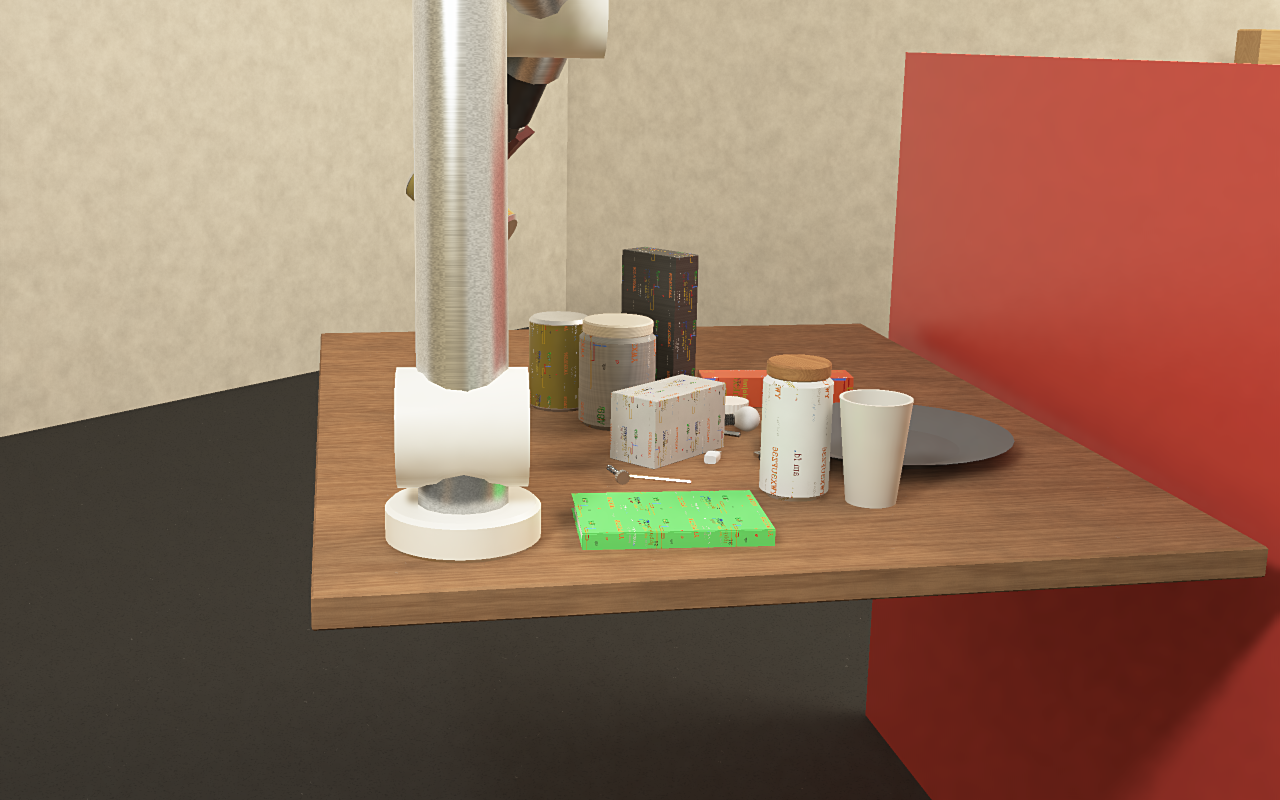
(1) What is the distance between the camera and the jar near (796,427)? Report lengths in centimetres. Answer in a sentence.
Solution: Seen from the camera, the jar near (796,427) lies at a depth of 142cm.
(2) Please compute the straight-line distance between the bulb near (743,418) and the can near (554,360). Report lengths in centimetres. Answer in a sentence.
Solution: Going straight from the bulb near (743,418) to the can near (554,360) covers 24cm.
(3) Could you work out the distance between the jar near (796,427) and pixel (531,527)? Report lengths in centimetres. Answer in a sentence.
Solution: The jar near (796,427) and pixel (531,527) sit about 29cm from each other.
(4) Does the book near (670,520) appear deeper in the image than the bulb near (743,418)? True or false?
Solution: False.
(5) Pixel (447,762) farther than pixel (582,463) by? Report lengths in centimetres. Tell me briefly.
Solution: Pixel (447,762) is farther from the camera than pixel (582,463) by 80cm.
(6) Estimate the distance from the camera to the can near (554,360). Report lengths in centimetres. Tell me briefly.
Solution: The camera is separated from the can near (554,360) by 175cm.
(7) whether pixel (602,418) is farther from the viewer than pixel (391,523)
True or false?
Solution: True.
